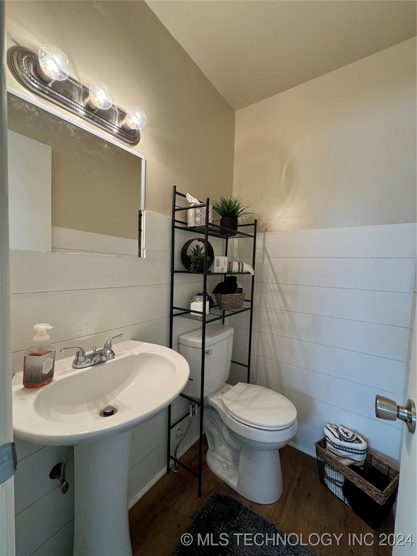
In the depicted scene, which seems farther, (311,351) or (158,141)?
(311,351)

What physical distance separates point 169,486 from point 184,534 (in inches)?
10.2

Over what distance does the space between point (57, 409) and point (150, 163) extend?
1.16 meters

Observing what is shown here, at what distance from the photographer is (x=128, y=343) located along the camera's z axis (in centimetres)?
108

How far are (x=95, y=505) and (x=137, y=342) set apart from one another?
58 cm

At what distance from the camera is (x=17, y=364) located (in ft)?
2.49

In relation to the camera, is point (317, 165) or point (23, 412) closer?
point (23, 412)

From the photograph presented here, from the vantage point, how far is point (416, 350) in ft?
1.87

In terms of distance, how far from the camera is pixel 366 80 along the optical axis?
4.48 feet

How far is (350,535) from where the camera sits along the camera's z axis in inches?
42.7

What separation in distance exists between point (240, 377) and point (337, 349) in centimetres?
79

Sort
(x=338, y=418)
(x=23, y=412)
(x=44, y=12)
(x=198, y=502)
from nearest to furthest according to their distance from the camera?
(x=23, y=412) < (x=44, y=12) < (x=198, y=502) < (x=338, y=418)

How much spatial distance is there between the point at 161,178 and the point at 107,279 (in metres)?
0.65

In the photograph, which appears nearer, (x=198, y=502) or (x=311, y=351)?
(x=198, y=502)

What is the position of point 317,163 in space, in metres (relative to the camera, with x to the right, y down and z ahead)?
(0.74, -0.78, 1.52)

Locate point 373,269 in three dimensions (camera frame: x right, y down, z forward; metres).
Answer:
(0.97, -0.05, 1.32)

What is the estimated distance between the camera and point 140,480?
1.22 m

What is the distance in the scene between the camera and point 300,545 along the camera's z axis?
1039 millimetres

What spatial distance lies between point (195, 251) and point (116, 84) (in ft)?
2.88

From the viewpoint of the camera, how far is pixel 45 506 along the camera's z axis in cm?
84

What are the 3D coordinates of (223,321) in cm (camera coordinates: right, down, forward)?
(11, 33, 168)

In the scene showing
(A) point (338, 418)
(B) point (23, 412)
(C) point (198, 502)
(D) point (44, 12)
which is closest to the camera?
(B) point (23, 412)

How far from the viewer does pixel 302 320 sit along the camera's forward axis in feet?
5.13
